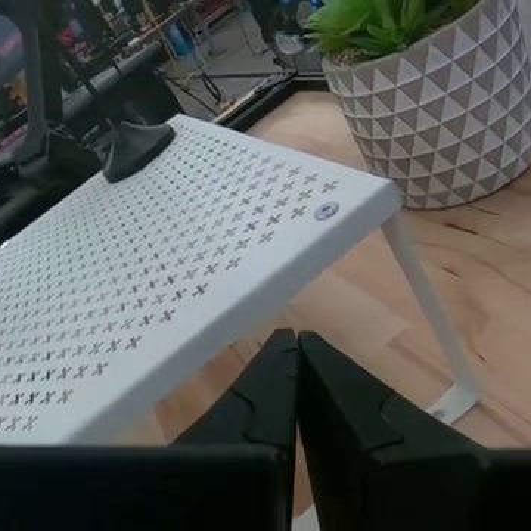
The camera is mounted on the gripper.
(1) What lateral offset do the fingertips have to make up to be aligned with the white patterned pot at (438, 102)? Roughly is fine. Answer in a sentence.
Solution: Relative to the jaws, the side-to-side position of the white patterned pot at (438, 102) is 11 cm right.
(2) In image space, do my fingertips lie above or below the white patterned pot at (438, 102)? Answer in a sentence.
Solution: The fingertips appear below the white patterned pot at (438, 102) in the picture.
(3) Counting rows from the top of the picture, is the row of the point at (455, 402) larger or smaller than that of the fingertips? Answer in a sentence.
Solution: The row number is larger for the point at (455, 402).
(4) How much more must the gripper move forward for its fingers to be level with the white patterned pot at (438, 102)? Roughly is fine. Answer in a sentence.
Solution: Projected onto the approach axis, the distance from the fingertips to the white patterned pot at (438, 102) comes to 23 cm.
